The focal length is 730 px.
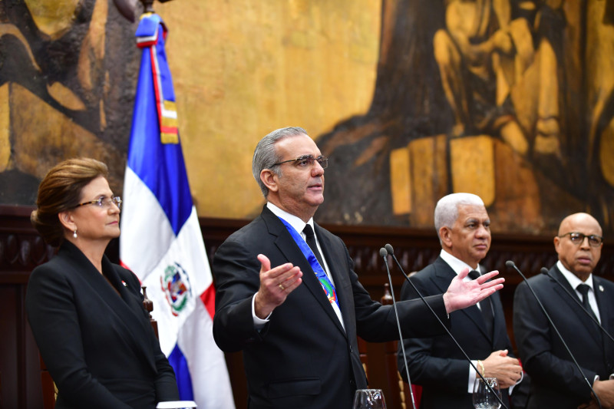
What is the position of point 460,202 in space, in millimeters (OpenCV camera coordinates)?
(920, -14, 4398)

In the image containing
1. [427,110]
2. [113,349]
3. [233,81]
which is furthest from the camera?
[427,110]

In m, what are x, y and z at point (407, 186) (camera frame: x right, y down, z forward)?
(1.02, -0.19, 7.36)

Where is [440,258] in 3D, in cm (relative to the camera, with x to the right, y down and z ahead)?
(79, 32, 433)

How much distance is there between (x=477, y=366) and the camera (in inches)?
142

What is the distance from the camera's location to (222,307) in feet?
9.28

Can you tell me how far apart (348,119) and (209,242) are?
2053 mm

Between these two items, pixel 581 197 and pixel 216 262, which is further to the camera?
pixel 581 197

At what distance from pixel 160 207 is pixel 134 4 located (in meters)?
1.66

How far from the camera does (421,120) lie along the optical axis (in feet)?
25.0

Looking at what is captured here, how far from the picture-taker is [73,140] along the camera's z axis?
195 inches

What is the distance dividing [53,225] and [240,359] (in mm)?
2817

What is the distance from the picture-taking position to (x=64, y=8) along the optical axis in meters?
5.01

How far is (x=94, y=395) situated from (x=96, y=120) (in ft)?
9.55

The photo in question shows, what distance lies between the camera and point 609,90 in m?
9.33

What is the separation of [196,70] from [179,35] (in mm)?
299

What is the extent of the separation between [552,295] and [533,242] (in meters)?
3.41

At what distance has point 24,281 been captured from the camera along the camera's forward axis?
4.44 metres

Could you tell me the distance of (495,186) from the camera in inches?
321

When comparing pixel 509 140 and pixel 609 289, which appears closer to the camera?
pixel 609 289

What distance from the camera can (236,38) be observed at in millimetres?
6129

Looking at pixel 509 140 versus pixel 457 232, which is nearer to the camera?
pixel 457 232

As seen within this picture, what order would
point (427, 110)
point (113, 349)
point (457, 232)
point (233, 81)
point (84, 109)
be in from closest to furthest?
point (113, 349) < point (457, 232) < point (84, 109) < point (233, 81) < point (427, 110)
